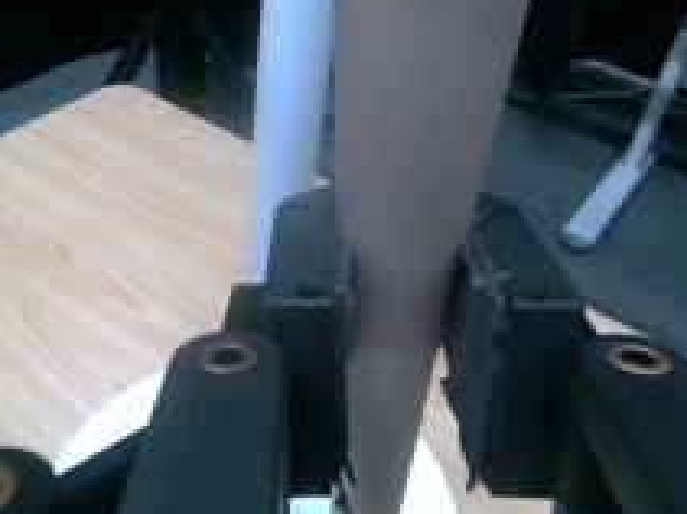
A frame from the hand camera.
(1) In this picture, how far from the camera is the spot at <672, 63>?
Options: 147.5 cm | 75.7 cm
Solution: 147.5 cm
(2) I'm wondering how far the spot at <503, 476> is from the spot at <672, 63>.
Options: 225.9 cm | 80.4 cm | 113.4 cm | 160.1 cm
Solution: 160.1 cm
(3) What distance is the spot at <503, 476> from the camera at?
Options: 8.5 cm | 16.6 cm
Solution: 8.5 cm
(4) Compare the depth of the spot at <665, 323> and the spot at <232, 229>; which is closer to the camera?
Options: the spot at <232, 229> | the spot at <665, 323>
Solution: the spot at <232, 229>
(5) How far away from the viewer does the spot at <389, 17> sit?
Options: 13.6 cm | 6.6 cm
Solution: 6.6 cm
(6) Estimate the real-world distance between the spot at <47, 281> and the spot at <389, 17>.
Options: 23.1 cm | 45.5 cm
Solution: 45.5 cm
(7) Let me check the distance from the spot at <70, 362> to the spot at <232, 229>.
Options: 9.4 cm | 26.1 cm | 15.7 cm
Solution: 15.7 cm
